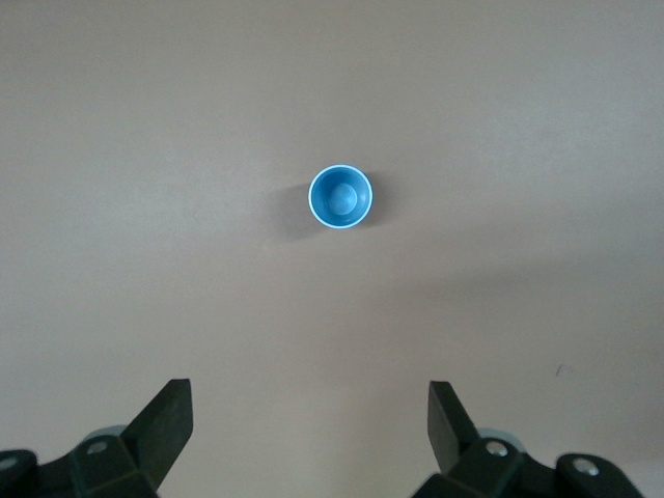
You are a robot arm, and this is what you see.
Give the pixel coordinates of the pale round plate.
no pale round plate in view

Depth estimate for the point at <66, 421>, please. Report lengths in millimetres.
635

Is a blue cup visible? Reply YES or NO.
YES

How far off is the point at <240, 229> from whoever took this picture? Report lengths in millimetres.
605

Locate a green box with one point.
not visible

